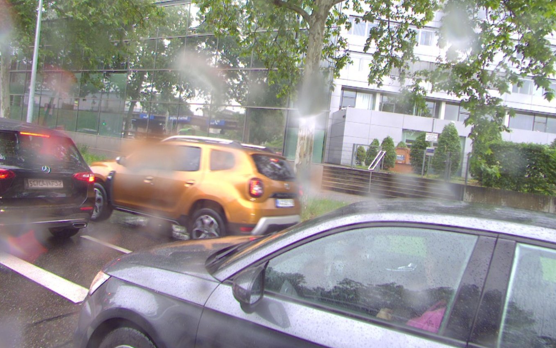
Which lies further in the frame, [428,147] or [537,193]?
[428,147]

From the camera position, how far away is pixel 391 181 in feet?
61.7

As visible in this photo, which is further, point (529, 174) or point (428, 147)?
point (428, 147)

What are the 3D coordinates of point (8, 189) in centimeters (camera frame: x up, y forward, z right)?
(-17, 458, -303)

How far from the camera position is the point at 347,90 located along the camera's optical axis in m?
44.7

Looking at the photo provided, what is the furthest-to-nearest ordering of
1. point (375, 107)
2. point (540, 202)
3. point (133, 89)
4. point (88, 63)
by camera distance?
point (375, 107) → point (133, 89) → point (88, 63) → point (540, 202)

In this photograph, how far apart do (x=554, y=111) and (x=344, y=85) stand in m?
24.0

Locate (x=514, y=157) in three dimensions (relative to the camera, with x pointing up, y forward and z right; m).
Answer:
(0.62, 15.43, 9.00)

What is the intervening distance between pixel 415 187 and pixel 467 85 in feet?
31.5

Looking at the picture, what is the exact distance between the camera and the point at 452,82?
8737 millimetres

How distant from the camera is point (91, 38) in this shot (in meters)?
16.4

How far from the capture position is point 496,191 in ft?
51.2

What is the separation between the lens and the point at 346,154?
37.6 meters

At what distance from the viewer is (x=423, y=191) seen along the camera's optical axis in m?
17.7

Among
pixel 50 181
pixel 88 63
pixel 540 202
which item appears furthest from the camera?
pixel 88 63

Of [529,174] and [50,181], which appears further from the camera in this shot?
[529,174]

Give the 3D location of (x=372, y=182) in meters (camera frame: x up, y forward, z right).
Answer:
(-0.37, 18.91, 4.43)

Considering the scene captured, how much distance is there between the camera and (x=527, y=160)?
15.6 metres

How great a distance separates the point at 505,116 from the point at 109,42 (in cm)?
1590

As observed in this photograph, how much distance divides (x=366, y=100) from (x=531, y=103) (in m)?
18.2

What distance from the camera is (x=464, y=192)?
1618 cm

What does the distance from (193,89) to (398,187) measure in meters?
22.6

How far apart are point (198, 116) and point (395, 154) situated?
1429 centimetres
